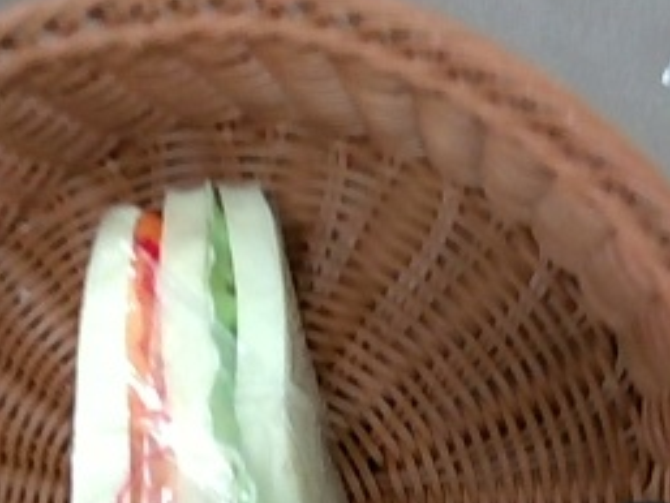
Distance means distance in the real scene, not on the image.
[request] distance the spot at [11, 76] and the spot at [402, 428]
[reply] 5.6 in
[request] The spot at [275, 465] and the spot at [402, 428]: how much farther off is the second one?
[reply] 2.5 in
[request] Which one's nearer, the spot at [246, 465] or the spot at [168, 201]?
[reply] The spot at [246, 465]
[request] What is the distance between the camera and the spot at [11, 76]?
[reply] 10.1 in
